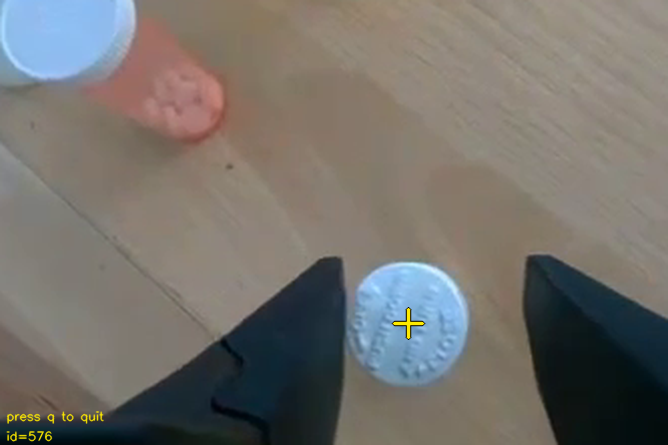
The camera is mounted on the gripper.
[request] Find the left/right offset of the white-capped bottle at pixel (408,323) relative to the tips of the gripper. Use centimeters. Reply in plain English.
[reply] The arm's lateral step to align the jaws with the white-capped bottle at pixel (408,323) is 0.7 cm left.
